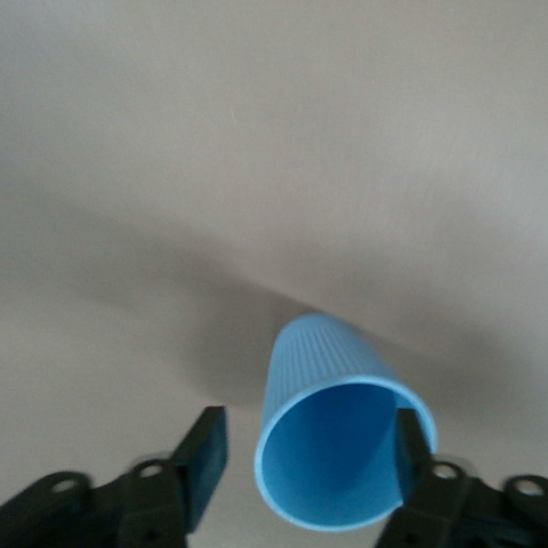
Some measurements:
Question: For the fingers to point straight at the cup, how much horizontal and vertical travel is needed? Tell me briefly.
Answer: Move 4 mm right and 36 mm down to align with the cup.

Question: If we only count the gripper's forward direction, how far is the cup from the fingertips? Tell me briefly.
Answer: Roughly 63 mm.

